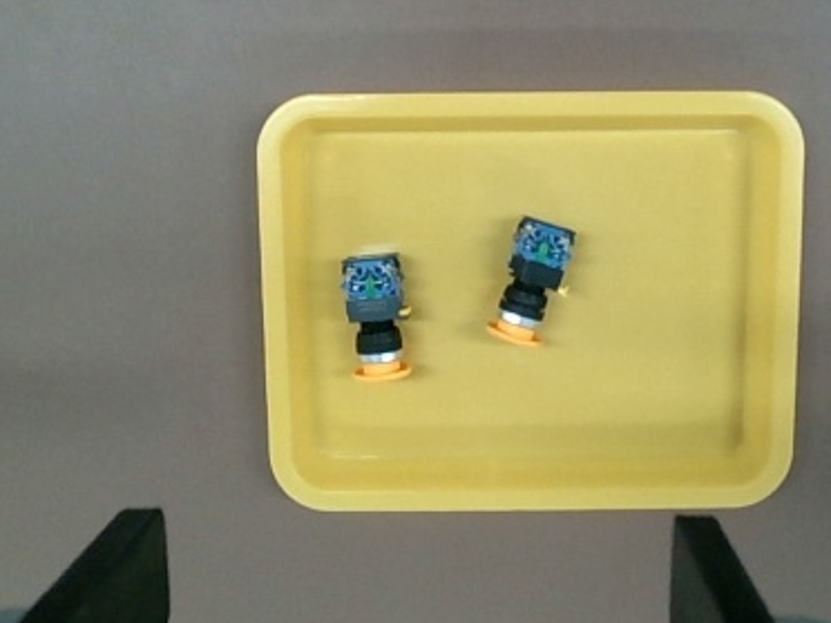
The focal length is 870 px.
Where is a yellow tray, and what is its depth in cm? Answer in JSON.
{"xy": [651, 403], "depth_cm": 57.5}
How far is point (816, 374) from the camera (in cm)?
57.1
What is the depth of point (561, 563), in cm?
58.7
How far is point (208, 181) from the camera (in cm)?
55.8
